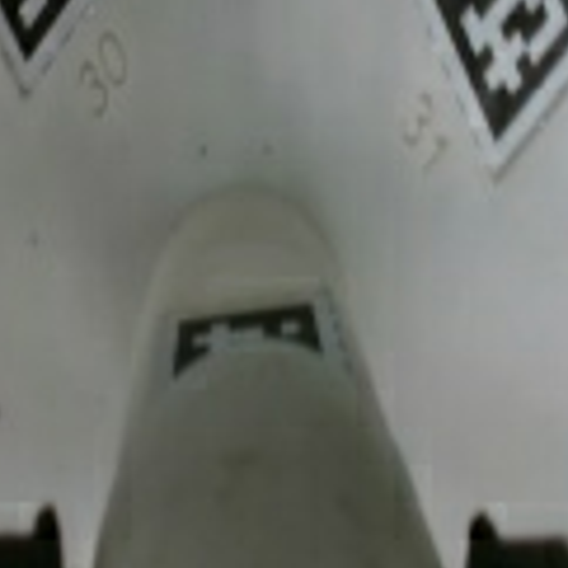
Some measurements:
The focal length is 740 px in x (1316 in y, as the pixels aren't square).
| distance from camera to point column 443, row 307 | 0.15 metres |
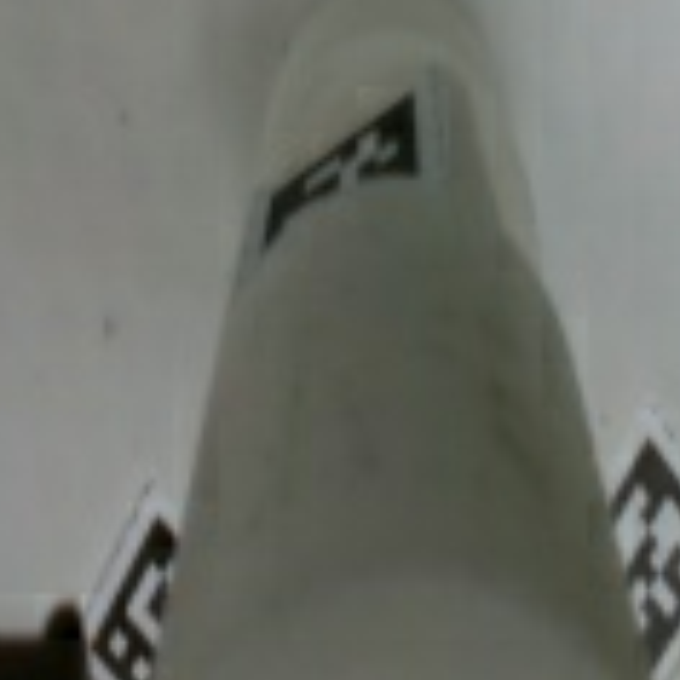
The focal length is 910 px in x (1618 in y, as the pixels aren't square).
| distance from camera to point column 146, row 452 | 0.17 metres |
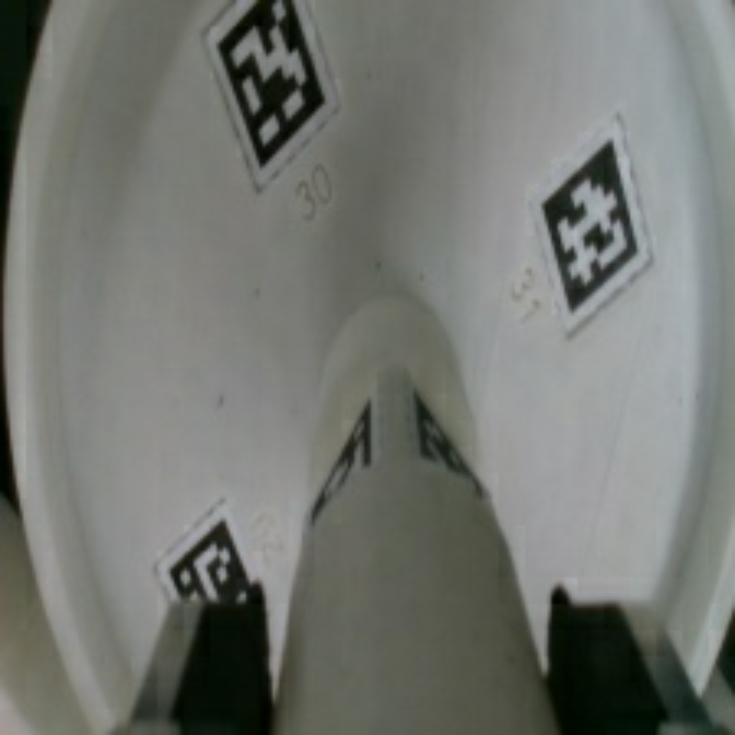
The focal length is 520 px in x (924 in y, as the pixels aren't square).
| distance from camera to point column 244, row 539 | 0.16 metres |
